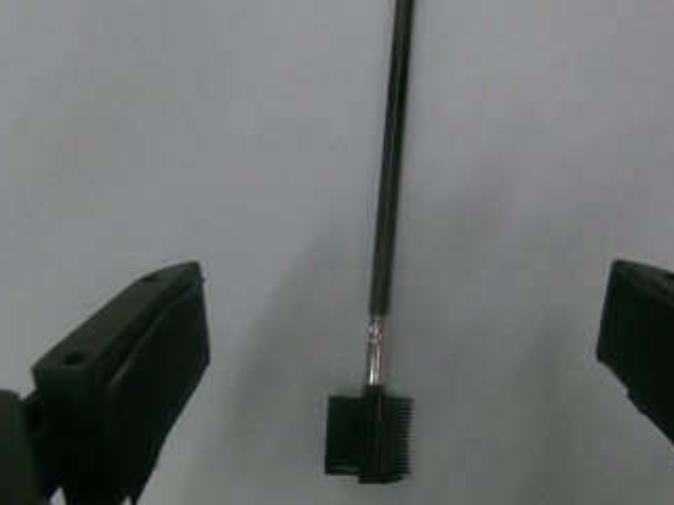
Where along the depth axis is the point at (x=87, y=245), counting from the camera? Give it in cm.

Estimated at 15.0 centimeters.

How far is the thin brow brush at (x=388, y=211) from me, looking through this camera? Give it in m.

About 0.140 meters from the camera.

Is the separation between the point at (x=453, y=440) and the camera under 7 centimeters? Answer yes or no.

No.

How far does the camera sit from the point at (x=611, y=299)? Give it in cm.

Around 8.9 centimeters.

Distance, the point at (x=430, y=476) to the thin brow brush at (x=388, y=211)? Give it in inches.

Just about 3.2 inches.

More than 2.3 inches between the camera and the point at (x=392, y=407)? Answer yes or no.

Yes.

